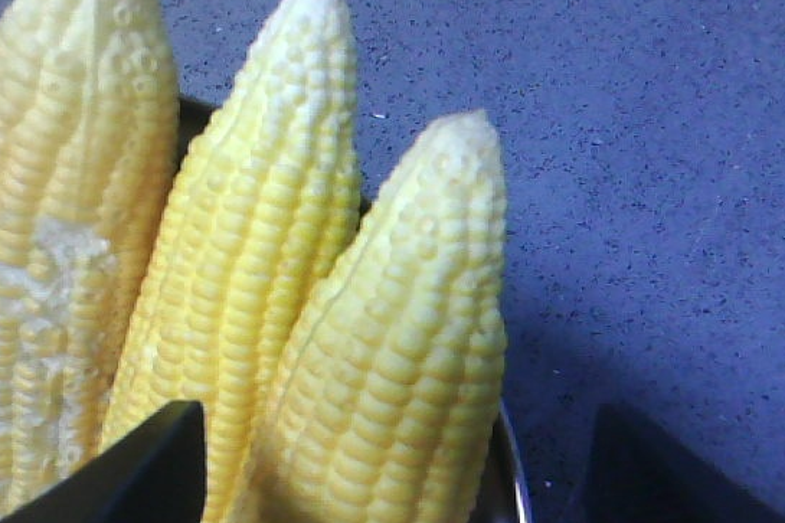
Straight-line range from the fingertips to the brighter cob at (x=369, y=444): 0.7 centimeters.
